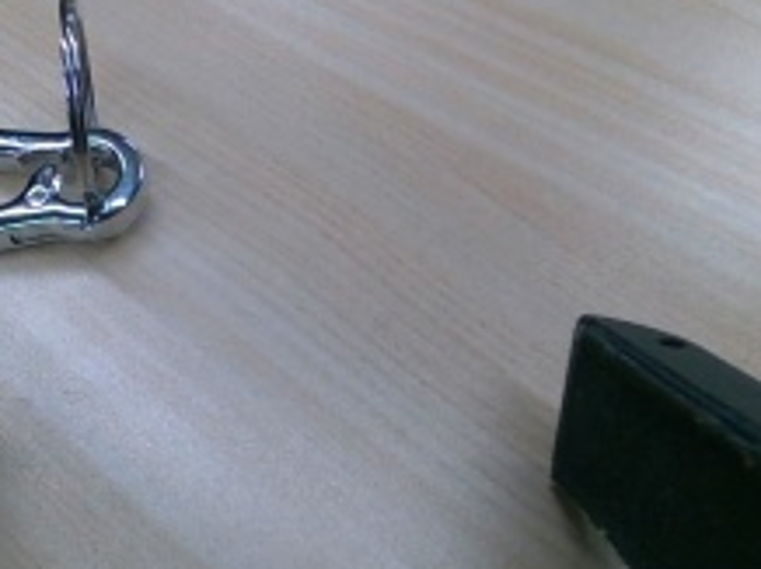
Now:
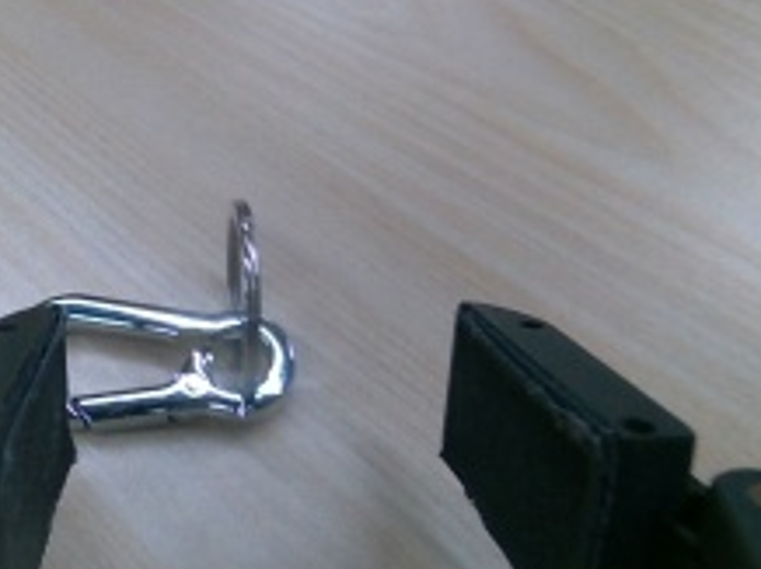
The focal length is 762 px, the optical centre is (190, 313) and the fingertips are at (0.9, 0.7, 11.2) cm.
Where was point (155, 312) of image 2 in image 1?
out of view
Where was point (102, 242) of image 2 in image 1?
out of view
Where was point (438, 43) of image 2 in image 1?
out of view
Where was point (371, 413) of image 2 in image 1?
[235, 230]
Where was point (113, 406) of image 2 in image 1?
out of view
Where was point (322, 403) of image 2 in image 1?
[181, 221]
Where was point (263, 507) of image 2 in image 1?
[112, 323]
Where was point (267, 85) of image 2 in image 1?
out of view
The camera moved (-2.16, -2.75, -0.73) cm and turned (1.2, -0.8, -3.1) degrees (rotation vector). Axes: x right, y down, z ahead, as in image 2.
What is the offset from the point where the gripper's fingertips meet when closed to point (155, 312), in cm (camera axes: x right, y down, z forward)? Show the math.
Same point in image 1: out of view, so can't triangulate
Estimated depth ≈ 13.3 cm
Right of the camera = (x - centre x) · depth / focal length = (155 - 190) · 13.3 / 762 = -0.6 cm
Down from the camera = (y - centre y) · depth / focal length = (312 - 313) · 13.3 / 762 = 0.0 cm
From the fingertips = (right, down, depth) - fingertips = (-0.6, 0.0, 13.3) - (0.9, 0.7, 11.2) = (-1.5, -0.7, 2.1) cm
If I closed now, would that point be between the fingertips? no
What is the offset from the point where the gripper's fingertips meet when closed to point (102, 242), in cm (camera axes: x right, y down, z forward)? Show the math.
Same point in image 1: out of view, so can't triangulate
Estimated depth ≈ 14.7 cm
Right of the camera = (x - centre x) · depth / focal length = (102 - 190) · 14.7 / 762 = -1.7 cm
Down from the camera = (y - centre y) · depth / focal length = (242 - 313) · 14.7 / 762 = -1.4 cm
From the fingertips = (right, down, depth) - fingertips = (-1.7, -1.4, 14.7) - (0.9, 0.7, 11.2) = (-2.6, -2.1, 3.5) cm
If I closed now, would that point be between the fingertips? no
